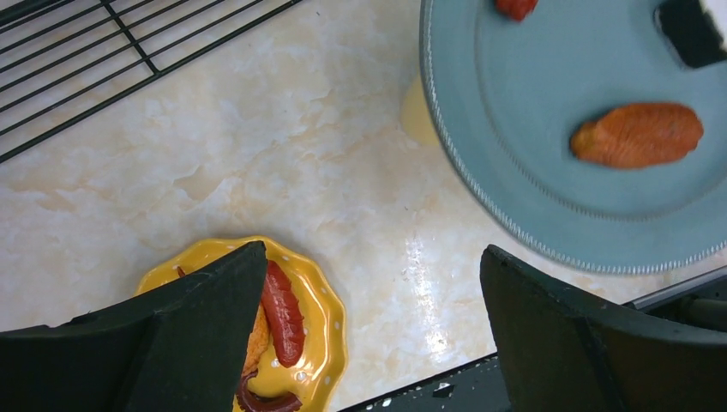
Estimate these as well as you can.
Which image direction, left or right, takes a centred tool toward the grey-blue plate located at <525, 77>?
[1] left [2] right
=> [2]
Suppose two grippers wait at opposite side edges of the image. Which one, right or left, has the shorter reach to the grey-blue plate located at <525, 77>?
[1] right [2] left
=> [1]
